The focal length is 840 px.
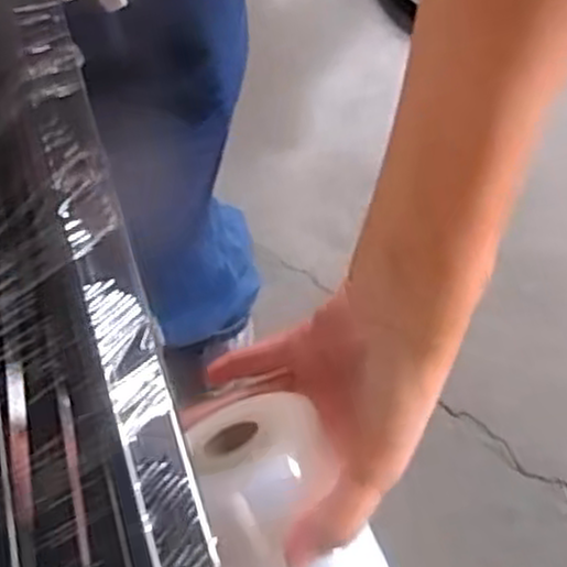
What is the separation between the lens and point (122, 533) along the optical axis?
0.30 meters

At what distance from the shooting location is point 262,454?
1.124 ft

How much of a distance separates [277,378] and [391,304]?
0.284ft

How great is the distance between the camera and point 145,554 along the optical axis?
297mm

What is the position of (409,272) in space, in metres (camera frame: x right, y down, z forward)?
(0.048, -0.005, 0.323)

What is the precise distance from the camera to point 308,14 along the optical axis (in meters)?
1.35

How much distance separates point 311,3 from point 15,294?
1.15m

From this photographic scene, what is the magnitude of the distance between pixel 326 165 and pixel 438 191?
990mm

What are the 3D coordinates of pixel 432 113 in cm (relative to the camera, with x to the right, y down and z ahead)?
(5.7, -6.6, 32.0)

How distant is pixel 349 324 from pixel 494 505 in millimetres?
869

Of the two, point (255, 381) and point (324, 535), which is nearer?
point (324, 535)

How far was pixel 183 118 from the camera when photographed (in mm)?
551

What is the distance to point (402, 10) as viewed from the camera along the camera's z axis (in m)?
1.34

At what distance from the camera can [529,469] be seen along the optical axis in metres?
1.14

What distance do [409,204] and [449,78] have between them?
0.05 meters

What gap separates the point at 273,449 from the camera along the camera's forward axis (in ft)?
1.12

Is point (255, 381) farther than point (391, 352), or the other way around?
point (255, 381)

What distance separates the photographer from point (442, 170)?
0.32 meters

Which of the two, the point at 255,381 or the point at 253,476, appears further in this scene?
the point at 255,381

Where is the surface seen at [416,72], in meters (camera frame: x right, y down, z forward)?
(0.053, -0.085, 0.330)

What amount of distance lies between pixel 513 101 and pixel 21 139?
0.19 m
